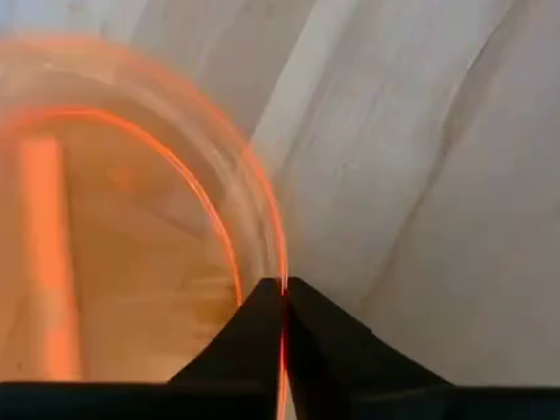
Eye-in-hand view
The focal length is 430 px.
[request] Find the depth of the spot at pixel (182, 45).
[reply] 115 mm
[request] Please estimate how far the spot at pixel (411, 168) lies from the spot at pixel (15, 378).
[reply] 129 mm
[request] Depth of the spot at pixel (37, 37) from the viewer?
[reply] 124 mm
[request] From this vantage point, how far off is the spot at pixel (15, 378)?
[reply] 123 mm
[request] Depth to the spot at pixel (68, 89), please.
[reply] 121 mm
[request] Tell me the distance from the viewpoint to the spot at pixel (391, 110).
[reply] 105 mm
